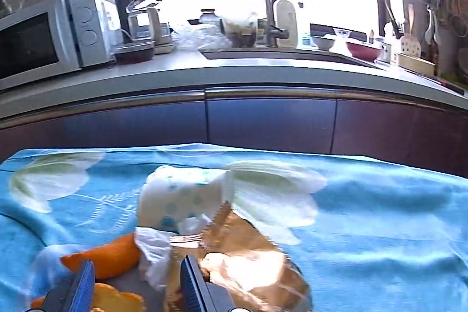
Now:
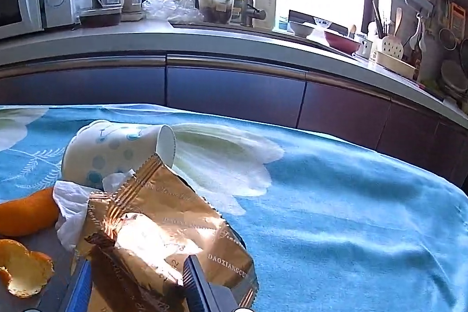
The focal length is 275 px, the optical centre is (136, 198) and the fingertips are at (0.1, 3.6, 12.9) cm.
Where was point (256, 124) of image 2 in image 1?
[299, 156]
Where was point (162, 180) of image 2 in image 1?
[234, 224]
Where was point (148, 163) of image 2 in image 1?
[222, 210]
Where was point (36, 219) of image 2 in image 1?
[121, 263]
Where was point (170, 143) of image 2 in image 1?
[231, 185]
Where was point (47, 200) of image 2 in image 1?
[130, 245]
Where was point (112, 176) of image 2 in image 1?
[186, 221]
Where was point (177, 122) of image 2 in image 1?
[230, 161]
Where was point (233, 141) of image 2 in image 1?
[281, 175]
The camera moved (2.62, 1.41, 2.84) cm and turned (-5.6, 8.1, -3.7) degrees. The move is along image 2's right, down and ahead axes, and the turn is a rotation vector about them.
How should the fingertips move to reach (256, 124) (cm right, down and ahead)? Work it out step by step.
In image 1: (299, 156)
Lens distortion: too large to triangulate
Estimated depth ≈ 28.9 cm
Right of the camera ≈ 13.9 cm
Down from the camera ≈ -8.6 cm
From the fingertips = (right, down, depth) − fingertips = (13.9, -8.6, 28.9) − (0.1, 3.6, 12.9) = (13.8, -12.2, 16.0) cm
Between the fingers? no
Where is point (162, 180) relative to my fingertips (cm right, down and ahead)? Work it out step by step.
In image 1: (234, 224)
Lens distortion: too large to triangulate
Estimated depth ≈ 16.2 cm
Right of the camera = (x − centre x) × depth ÷ focal length = (162 − 136) × 16.2 ÷ 275 = 1.5 cm
Down from the camera = (y − centre y) × depth ÷ focal length = (180 − 198) × 16.2 ÷ 275 = -1.1 cm
From the fingertips = (right, down, depth) − fingertips = (1.5, -1.1, 16.2) − (0.1, 3.6, 12.9) = (1.4, -4.7, 3.3) cm
Between the fingers? no
